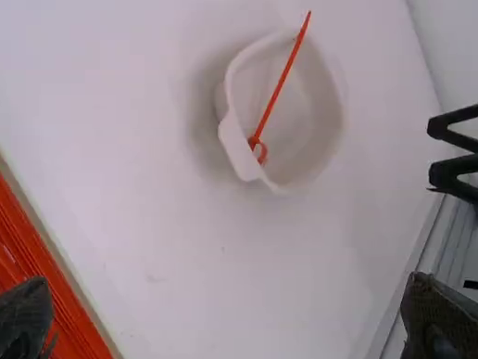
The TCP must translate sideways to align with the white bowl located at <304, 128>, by 9 centimeters right.
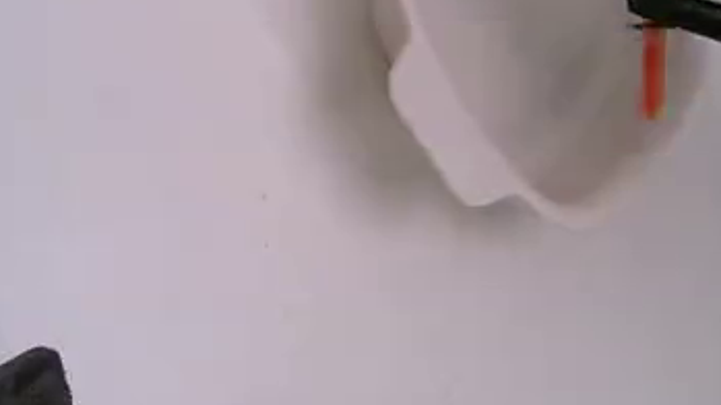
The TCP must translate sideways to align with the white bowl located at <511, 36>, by 2 centimeters right.
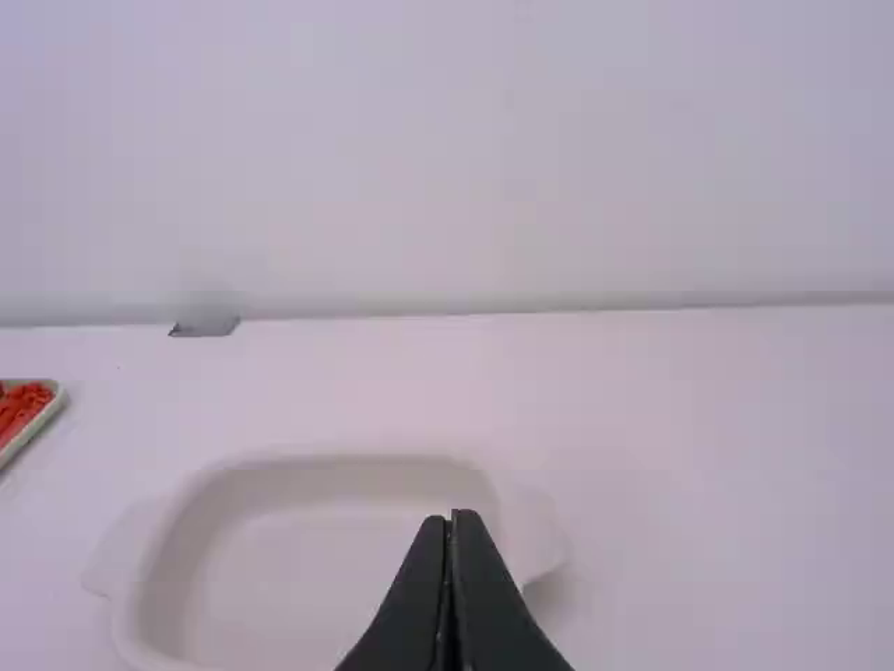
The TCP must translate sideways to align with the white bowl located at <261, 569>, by 11 centimeters left.
